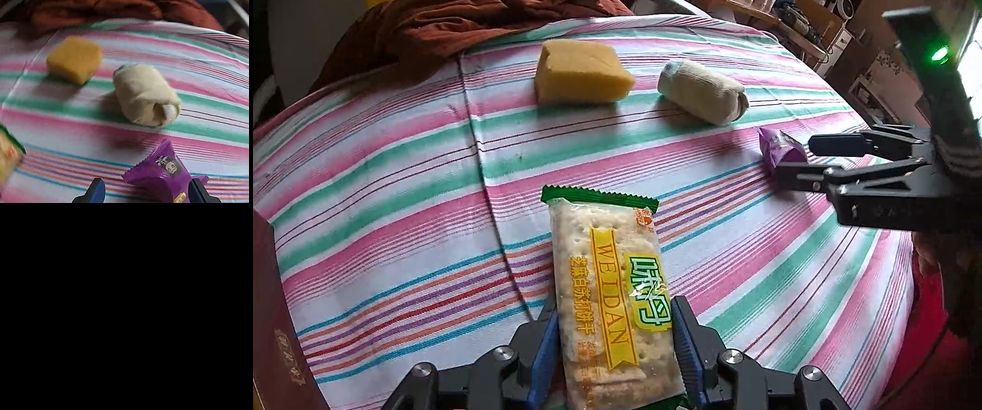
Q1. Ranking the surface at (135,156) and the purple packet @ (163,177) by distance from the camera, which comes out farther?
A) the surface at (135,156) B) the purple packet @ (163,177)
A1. A

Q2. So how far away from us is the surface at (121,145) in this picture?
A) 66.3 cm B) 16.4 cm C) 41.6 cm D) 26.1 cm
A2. B

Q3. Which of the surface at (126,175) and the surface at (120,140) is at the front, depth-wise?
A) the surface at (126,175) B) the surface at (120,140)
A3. A

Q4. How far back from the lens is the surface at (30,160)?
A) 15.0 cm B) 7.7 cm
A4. A

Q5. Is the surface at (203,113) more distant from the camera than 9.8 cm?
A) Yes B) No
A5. A

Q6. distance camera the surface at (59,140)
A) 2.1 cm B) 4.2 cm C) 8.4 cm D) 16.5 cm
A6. D

